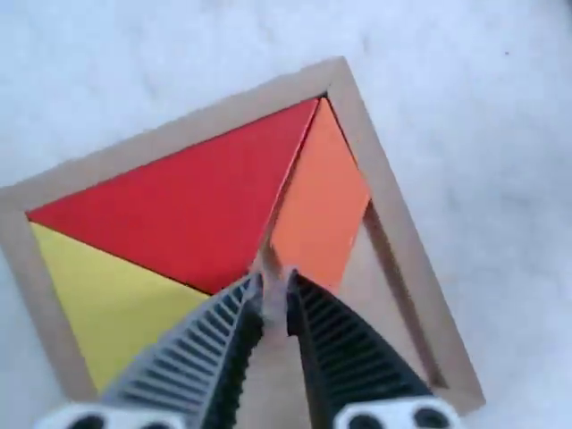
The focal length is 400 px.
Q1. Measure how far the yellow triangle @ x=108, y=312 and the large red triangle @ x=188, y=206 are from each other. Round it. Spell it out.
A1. Four centimetres.

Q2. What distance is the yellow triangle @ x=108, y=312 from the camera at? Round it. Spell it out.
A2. Thirteen centimetres.

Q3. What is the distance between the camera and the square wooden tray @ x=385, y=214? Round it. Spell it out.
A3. Thirteen centimetres.

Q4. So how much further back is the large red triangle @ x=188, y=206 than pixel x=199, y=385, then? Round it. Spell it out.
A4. Four centimetres.

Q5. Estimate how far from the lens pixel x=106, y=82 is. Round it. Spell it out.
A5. Thirteen centimetres.

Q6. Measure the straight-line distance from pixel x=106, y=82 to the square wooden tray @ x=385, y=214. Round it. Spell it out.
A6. Ten centimetres.

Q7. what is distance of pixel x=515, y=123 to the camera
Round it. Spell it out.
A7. Fourteen centimetres.

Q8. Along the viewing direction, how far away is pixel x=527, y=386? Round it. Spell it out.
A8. Thirteen centimetres.

